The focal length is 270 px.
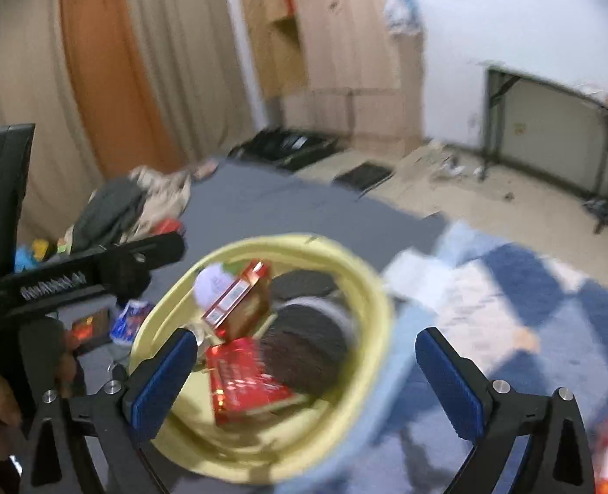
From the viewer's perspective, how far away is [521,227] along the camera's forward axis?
3.266ft

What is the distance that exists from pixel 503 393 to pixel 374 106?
184.3 centimetres

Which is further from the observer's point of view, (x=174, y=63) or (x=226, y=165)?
(x=174, y=63)

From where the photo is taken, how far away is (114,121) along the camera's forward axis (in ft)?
4.202

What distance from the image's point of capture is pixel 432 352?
9.5 cm

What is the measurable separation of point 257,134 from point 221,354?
2.141 meters

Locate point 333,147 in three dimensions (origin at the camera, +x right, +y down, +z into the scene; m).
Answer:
(0.208, -0.712, 1.850)

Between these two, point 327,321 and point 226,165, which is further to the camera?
point 226,165

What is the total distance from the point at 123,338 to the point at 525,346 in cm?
49.4

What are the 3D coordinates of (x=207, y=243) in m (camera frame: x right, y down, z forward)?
(-0.166, -0.007, 0.446)

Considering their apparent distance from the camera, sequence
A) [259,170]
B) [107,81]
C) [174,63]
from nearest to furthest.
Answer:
[259,170]
[107,81]
[174,63]

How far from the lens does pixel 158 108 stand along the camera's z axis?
1.481 meters

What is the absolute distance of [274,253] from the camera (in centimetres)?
36.9

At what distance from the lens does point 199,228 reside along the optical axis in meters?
0.486

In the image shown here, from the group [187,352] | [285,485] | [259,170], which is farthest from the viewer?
[259,170]

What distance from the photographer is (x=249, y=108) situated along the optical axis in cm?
202.6

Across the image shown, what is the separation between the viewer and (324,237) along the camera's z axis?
40.1 centimetres

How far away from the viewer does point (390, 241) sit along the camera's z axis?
0.363 metres

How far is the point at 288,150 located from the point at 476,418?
70.17 inches

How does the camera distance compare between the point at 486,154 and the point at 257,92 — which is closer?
the point at 486,154

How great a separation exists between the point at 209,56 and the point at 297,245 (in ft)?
6.591

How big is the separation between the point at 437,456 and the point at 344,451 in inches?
3.25

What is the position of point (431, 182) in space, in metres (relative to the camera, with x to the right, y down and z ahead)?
(0.718, -0.366, 1.382)
